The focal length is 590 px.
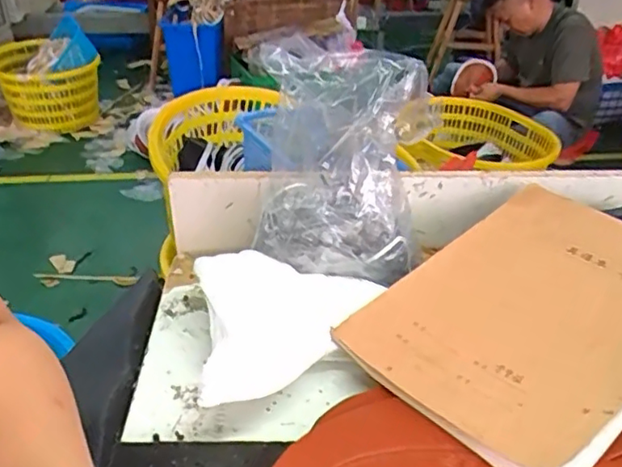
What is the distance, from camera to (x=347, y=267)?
496 mm

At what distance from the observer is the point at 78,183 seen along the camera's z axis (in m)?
2.474

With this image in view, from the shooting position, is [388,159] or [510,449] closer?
[510,449]

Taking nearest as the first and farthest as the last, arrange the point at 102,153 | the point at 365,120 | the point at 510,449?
the point at 510,449, the point at 365,120, the point at 102,153

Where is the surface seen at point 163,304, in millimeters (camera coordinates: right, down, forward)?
(-131, 63, 527)

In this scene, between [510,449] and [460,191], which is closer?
[510,449]

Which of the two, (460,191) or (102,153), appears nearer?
(460,191)

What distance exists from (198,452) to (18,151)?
103.77 inches

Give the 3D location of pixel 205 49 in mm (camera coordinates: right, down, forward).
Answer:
(-488, -850, 2738)

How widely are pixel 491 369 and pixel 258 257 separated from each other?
0.702ft

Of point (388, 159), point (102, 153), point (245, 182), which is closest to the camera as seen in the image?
point (388, 159)

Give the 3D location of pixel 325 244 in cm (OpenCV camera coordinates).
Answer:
(1.1, 0.9, 47.3)

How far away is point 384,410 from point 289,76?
26.8 centimetres

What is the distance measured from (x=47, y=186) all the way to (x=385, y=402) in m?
2.430

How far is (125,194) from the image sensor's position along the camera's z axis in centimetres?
235.6

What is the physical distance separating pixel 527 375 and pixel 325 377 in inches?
5.76

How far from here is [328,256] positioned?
0.485 m

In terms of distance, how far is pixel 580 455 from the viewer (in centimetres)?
33.7

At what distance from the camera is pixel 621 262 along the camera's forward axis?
1.552 ft

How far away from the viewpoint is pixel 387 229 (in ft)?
1.608

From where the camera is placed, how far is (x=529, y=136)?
230.0 centimetres

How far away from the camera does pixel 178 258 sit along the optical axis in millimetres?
591

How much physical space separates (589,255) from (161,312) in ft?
1.196
